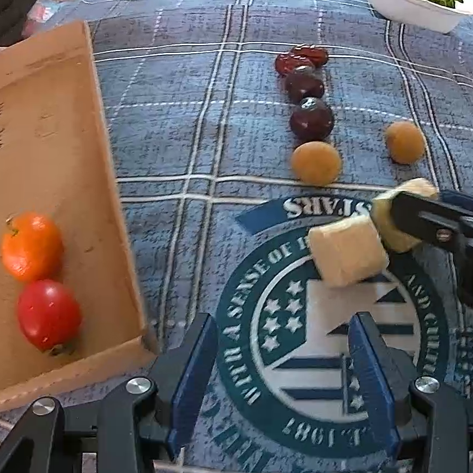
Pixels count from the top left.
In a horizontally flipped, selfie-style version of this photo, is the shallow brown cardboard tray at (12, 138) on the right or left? Right.
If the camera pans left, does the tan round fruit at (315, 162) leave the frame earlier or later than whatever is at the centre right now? Earlier.
